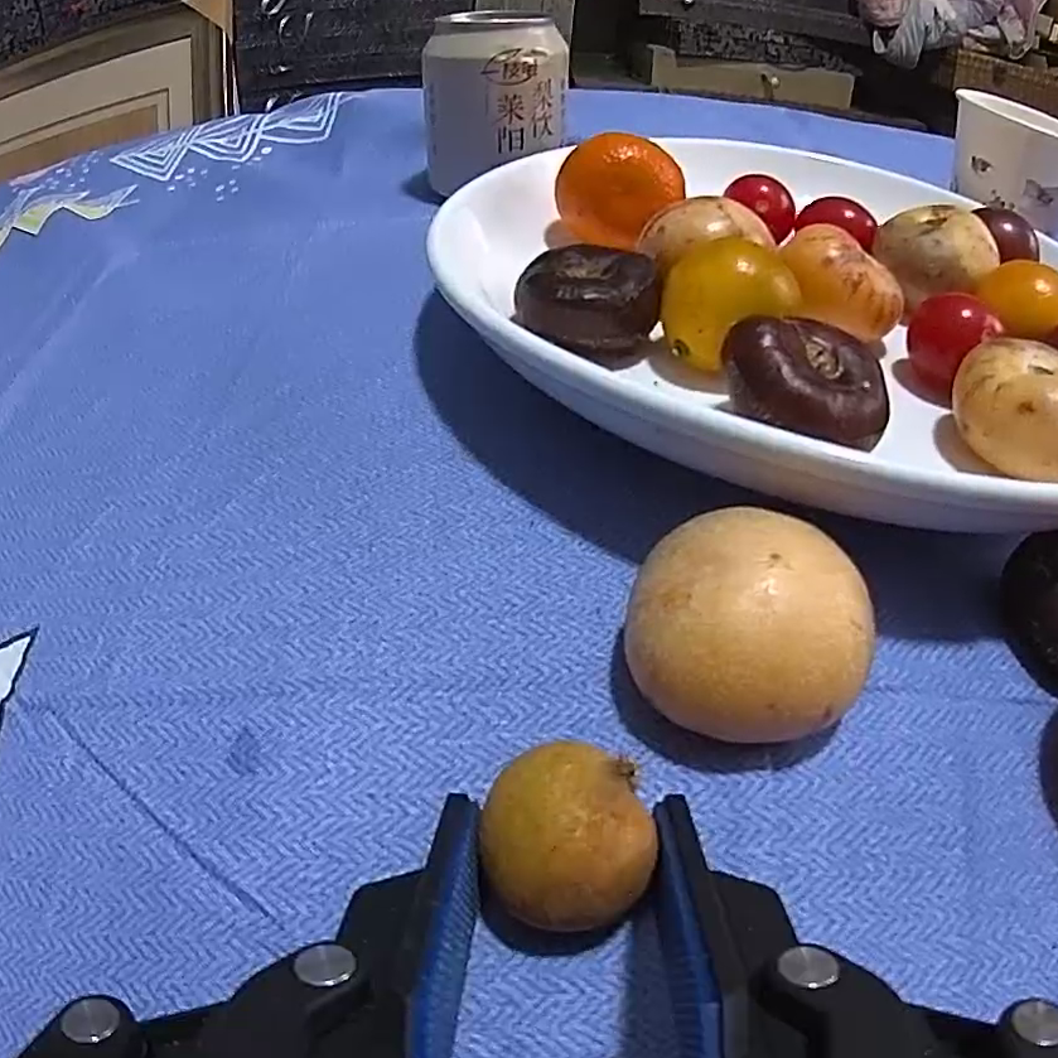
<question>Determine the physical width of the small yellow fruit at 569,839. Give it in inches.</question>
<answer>1.0 in</answer>
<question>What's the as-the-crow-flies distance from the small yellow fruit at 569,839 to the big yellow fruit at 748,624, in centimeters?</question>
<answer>4.4 cm</answer>
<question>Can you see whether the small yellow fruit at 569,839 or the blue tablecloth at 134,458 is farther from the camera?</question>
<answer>the blue tablecloth</answer>
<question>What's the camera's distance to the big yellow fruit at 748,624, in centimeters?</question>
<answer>12.1 cm</answer>
